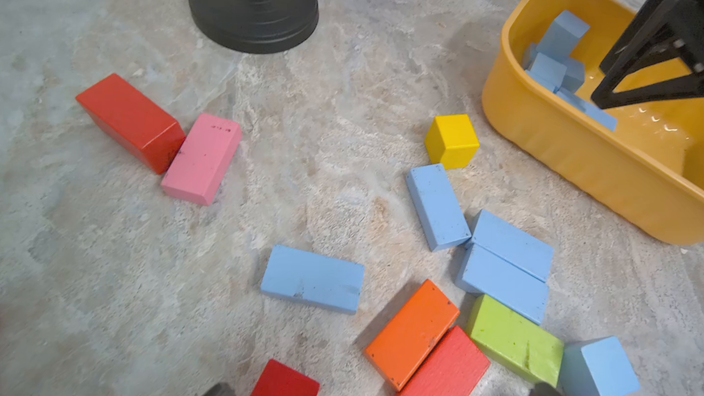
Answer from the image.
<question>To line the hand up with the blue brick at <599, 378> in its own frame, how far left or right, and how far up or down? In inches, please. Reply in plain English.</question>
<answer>You'd move 4.9 inches right and 3.2 inches down.</answer>
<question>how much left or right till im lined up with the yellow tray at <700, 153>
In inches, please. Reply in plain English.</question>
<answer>11.7 inches right.</answer>
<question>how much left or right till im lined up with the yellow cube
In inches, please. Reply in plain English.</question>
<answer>1.9 inches right.</answer>
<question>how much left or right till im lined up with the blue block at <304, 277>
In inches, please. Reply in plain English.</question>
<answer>1.9 inches left.</answer>
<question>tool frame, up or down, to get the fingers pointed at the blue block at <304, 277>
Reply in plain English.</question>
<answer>The gripper should go down.</answer>
